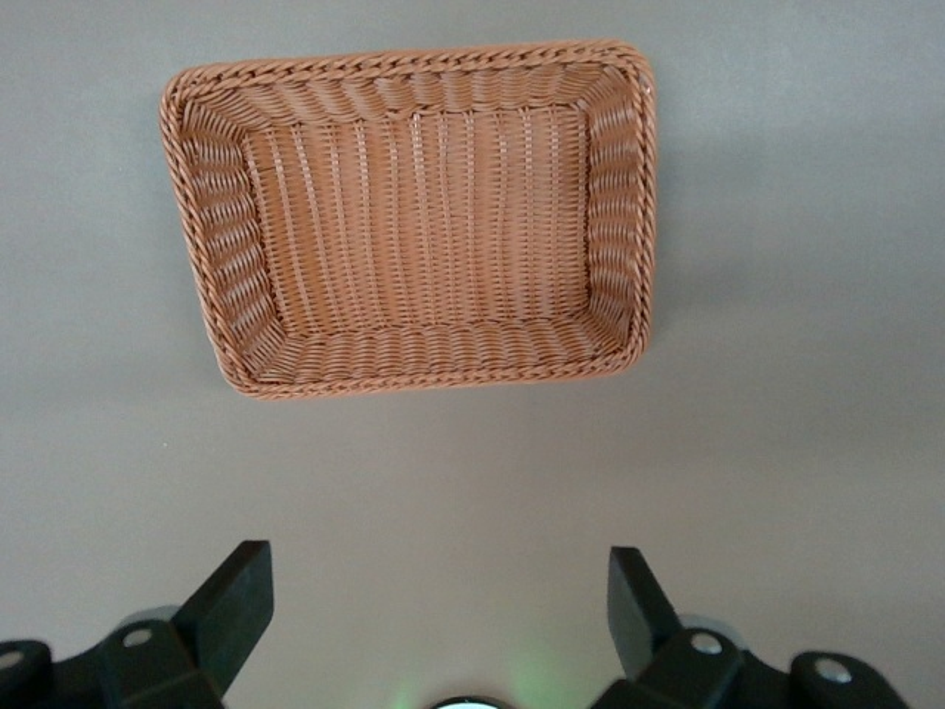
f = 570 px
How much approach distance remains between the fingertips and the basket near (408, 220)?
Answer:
around 0.322 meters
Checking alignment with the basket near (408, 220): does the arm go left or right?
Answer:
left
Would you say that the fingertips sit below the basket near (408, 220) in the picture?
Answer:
yes
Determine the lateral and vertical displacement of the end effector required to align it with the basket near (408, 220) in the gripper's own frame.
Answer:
left by 0.047 meters, up by 0.150 meters
